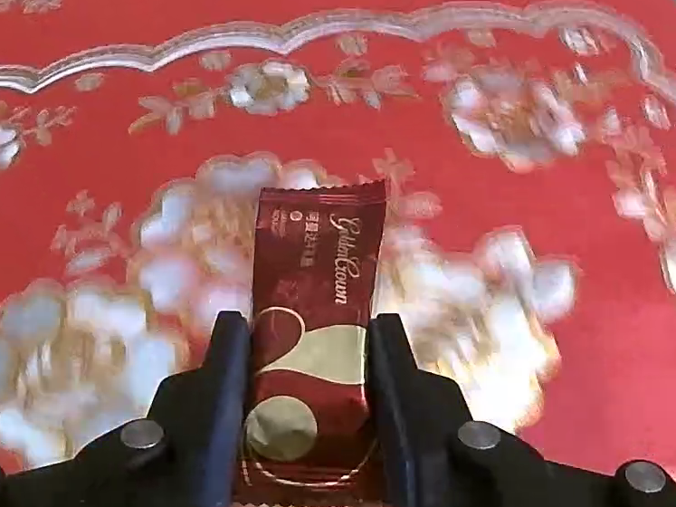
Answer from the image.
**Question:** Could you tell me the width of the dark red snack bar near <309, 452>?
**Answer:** 0.9 inches

